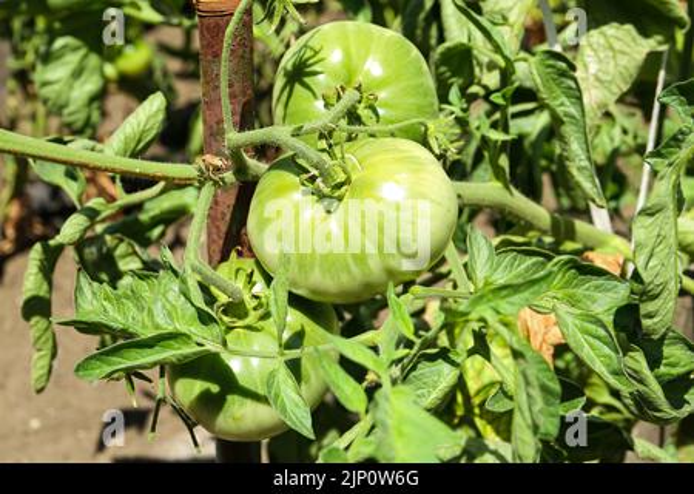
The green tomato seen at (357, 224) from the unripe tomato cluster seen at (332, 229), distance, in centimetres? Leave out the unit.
1.0
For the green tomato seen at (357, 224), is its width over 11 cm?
No
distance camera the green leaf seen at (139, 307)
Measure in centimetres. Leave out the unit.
66.7
